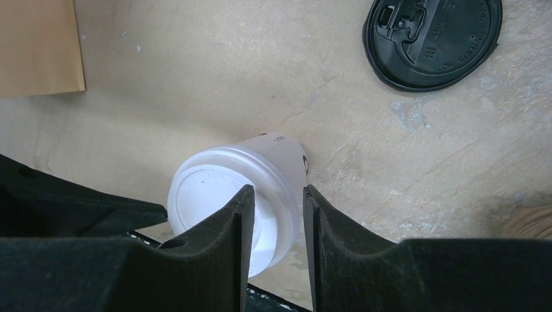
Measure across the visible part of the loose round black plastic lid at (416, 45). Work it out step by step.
True size ≈ 8.9 cm
Opposite edges: (364, 45), (496, 45)
Size in pixels = 496 − 364 = 132 px
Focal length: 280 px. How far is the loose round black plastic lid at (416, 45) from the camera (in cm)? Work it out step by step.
Depth = focal length × true size ÷ size in pixels = 280 × 8.9 ÷ 132 = 18.9 cm
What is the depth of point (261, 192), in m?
0.159
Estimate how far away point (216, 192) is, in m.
0.168
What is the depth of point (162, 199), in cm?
34.3
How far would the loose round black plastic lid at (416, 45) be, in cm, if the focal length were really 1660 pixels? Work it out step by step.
Depth = focal length × true size ÷ size in pixels = 1660 × 8.9 ÷ 132 = 111.9 cm
